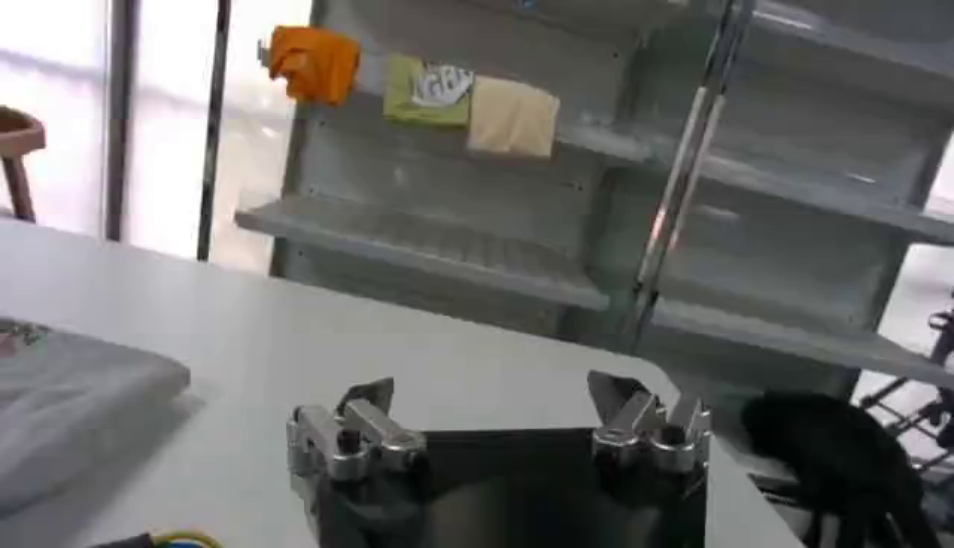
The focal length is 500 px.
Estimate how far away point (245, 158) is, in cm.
169.4
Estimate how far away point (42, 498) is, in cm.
25.4
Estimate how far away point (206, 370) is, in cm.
39.6
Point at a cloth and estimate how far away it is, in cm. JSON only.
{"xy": [313, 55], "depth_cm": 104.3}
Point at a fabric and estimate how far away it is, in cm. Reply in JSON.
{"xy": [428, 87], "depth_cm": 107.3}
